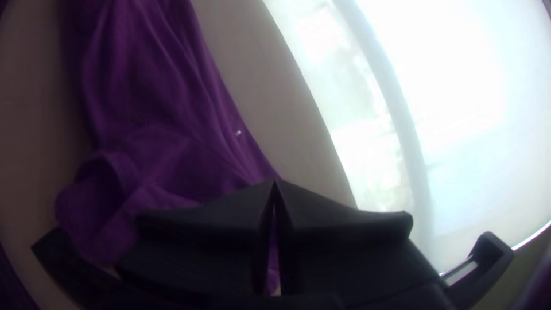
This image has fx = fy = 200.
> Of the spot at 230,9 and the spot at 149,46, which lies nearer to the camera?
spot at 149,46
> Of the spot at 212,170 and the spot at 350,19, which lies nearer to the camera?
spot at 212,170
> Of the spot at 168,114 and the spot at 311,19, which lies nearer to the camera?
spot at 168,114
